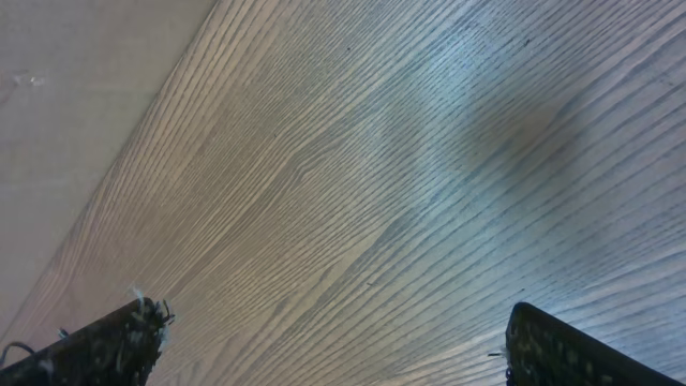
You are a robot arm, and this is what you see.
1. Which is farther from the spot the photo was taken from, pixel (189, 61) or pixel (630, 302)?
Pixel (189, 61)
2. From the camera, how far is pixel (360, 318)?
33.5 cm
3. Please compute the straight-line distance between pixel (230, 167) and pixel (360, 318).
19.8 cm
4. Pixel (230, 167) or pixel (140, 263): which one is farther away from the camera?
Pixel (140, 263)
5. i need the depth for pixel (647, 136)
21.9 cm
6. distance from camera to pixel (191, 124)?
36.3 cm
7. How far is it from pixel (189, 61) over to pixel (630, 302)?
42.5 cm
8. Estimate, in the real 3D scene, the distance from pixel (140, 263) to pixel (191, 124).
21.2 cm
